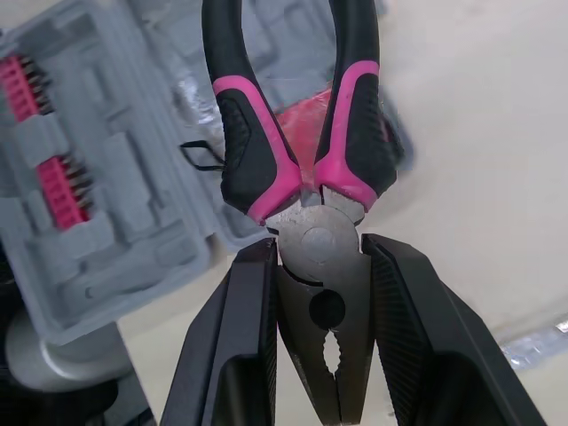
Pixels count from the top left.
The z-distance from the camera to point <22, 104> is twenty-three centimetres.
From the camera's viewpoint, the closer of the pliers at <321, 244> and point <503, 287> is the pliers at <321, 244>.
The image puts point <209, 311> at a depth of seven centimetres.
